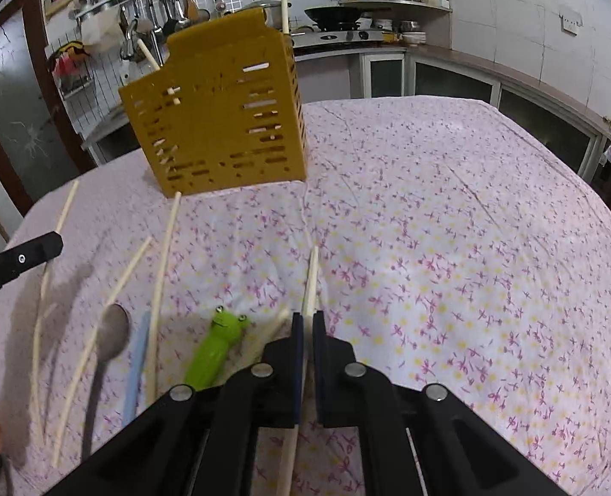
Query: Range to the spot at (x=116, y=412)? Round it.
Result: 4in.
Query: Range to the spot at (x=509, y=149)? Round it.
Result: 9in.
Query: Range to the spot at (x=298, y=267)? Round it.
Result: 6in.
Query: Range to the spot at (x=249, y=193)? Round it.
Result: 9in.
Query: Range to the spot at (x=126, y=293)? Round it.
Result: 7in.
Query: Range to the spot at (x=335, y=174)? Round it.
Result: 9in.
